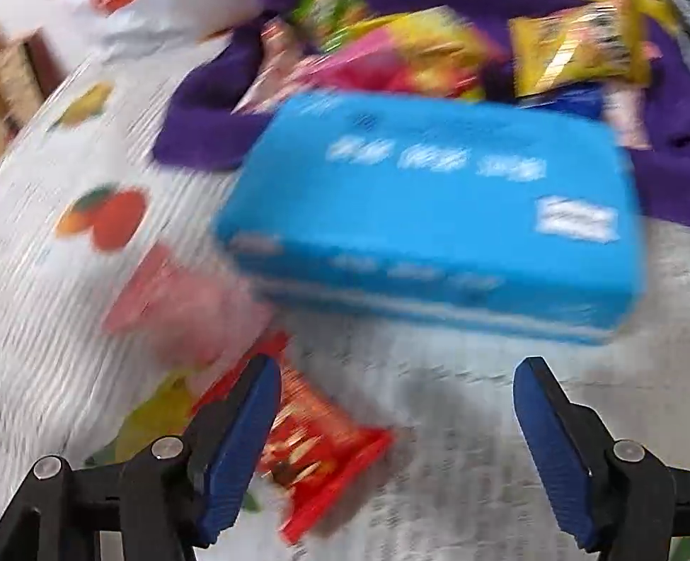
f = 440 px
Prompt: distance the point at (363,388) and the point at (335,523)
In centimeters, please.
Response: 5.6 cm

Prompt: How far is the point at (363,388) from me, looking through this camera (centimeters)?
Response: 17.4 cm

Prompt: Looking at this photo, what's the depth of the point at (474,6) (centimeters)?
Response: 30.0 cm

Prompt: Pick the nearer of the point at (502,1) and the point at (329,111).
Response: the point at (329,111)

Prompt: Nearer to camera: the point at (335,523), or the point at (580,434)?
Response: the point at (580,434)

